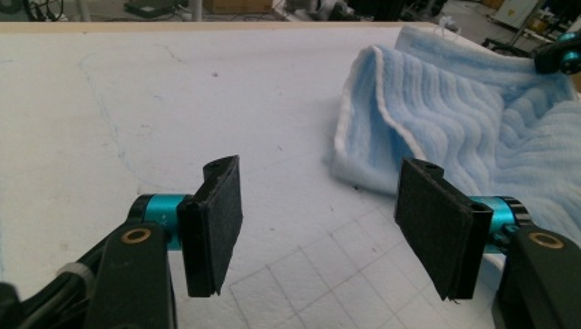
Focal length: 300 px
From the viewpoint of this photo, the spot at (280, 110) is 238 mm away.
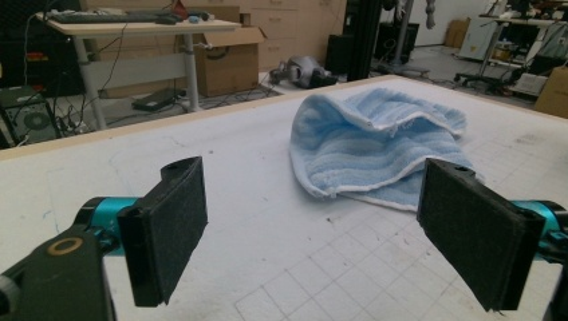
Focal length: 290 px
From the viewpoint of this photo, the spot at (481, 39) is 3649 mm away.
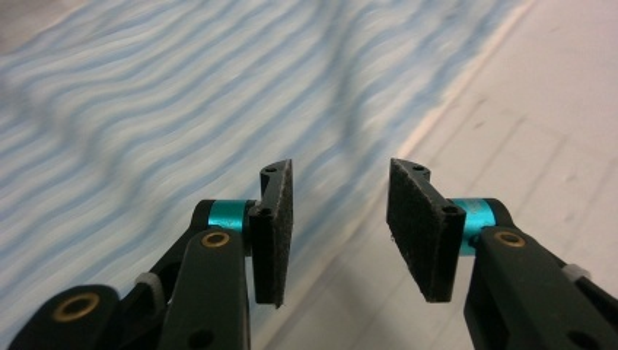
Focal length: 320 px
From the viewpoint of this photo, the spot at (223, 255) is 62 mm away.
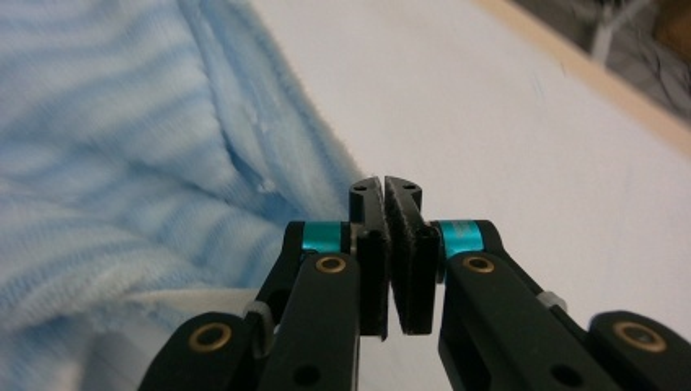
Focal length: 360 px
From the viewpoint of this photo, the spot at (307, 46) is 206 mm away.
